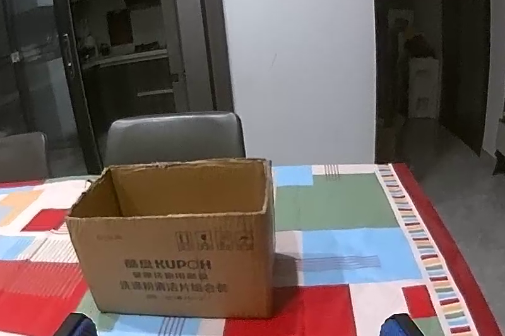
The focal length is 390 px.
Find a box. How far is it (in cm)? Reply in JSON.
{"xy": [167, 239], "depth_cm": 41.4}
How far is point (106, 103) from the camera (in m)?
3.719
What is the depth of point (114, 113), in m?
3.761
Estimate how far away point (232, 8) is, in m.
1.392
